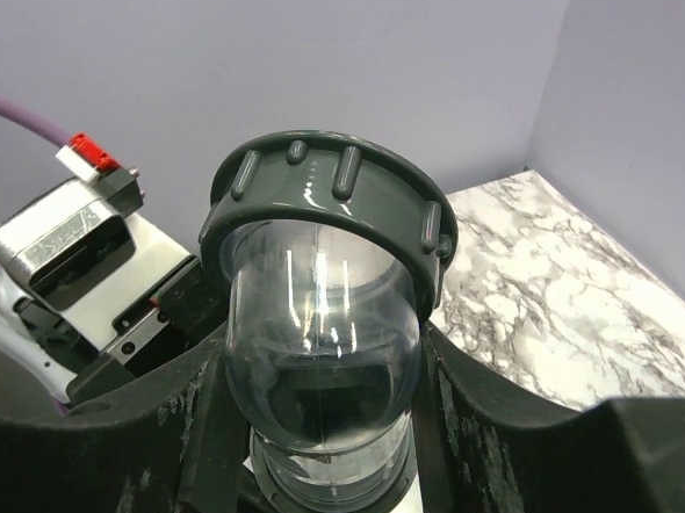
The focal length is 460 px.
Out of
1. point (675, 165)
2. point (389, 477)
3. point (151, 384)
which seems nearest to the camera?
point (151, 384)

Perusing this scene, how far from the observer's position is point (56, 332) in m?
0.303

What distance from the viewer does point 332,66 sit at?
0.651 meters

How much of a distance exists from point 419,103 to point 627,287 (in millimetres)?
440

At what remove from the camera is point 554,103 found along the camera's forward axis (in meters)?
0.820

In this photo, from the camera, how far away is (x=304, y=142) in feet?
0.323

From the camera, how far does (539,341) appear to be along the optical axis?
0.641 m

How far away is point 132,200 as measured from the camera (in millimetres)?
196

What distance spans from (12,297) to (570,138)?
0.840m

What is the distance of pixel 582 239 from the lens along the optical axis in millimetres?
771

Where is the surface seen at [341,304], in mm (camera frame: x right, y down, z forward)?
(0, 10, 92)

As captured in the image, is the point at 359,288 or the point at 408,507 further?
the point at 408,507

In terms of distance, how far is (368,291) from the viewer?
0.095m

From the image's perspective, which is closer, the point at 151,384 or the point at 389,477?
the point at 151,384

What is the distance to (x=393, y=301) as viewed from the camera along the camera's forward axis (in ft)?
0.321

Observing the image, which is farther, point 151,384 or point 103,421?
point 151,384

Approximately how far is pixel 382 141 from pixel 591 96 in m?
0.349

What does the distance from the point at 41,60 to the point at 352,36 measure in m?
0.383

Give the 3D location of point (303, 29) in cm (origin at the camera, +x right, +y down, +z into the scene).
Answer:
(-5.1, -29.9, 60.3)

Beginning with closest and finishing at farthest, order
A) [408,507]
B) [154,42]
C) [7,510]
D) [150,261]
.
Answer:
[7,510]
[150,261]
[408,507]
[154,42]

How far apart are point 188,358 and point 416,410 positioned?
0.056 m

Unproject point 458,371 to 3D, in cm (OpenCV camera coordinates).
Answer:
(2.3, 2.4, 9.2)

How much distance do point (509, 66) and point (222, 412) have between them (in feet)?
2.677
